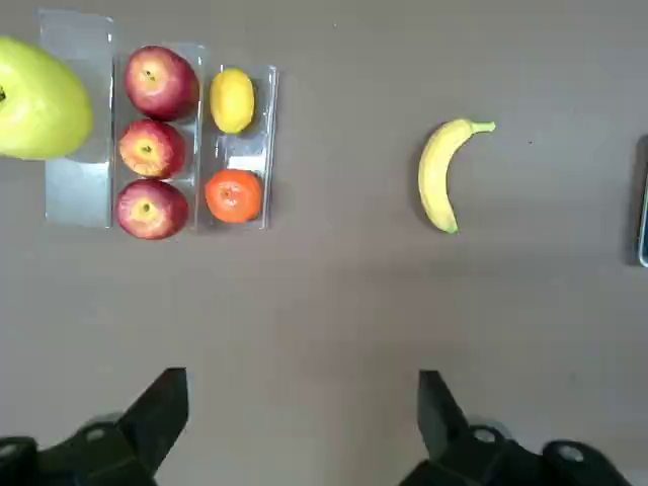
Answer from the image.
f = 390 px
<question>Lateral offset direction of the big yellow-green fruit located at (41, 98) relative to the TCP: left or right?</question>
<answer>left</answer>
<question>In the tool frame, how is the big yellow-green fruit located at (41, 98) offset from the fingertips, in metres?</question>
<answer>0.265 m to the left / 0.164 m up / 0.231 m forward</answer>
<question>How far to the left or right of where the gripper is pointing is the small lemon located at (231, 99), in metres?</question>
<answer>0.121 m to the left</answer>
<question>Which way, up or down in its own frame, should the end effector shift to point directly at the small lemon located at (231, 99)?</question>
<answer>up</answer>
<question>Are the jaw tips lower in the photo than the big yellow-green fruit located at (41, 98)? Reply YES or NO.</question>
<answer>YES</answer>
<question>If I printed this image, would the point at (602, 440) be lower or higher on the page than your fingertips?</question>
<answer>lower</answer>
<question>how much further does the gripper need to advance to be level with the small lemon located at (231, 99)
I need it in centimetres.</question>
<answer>38.1 cm</answer>
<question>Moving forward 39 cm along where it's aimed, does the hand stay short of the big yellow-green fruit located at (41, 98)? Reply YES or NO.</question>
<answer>NO</answer>
